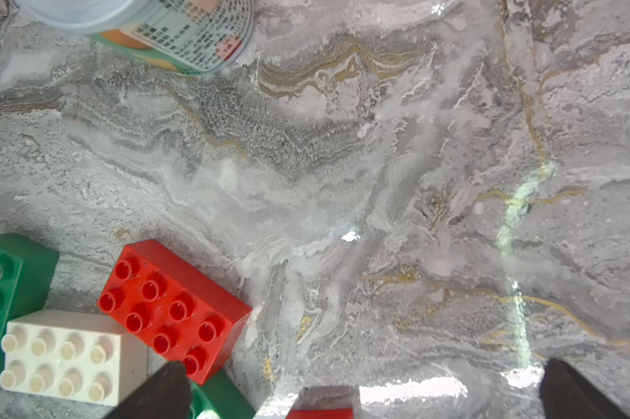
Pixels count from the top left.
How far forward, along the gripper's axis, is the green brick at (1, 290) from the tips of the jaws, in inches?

2.9

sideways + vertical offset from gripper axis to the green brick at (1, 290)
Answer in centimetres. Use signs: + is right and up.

[-18.1, -4.1]

